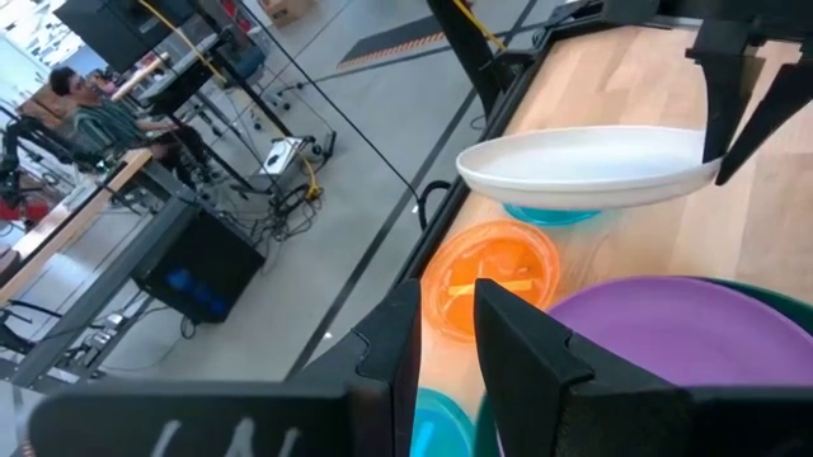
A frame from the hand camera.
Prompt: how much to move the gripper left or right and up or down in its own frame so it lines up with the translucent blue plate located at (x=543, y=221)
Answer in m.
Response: right 0.140 m, then down 0.093 m

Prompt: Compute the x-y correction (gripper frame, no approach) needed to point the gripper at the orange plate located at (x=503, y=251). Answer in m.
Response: right 0.096 m, then down 0.126 m

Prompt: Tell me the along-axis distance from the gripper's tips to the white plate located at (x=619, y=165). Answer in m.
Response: around 0.217 m

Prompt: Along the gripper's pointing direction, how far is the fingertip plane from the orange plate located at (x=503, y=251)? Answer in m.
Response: around 0.339 m

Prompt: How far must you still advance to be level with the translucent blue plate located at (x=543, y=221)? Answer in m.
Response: around 0.349 m

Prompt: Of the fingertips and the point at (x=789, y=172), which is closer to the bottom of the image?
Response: the fingertips

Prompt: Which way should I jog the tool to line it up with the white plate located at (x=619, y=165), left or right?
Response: right

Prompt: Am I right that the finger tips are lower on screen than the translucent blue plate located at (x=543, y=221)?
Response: yes

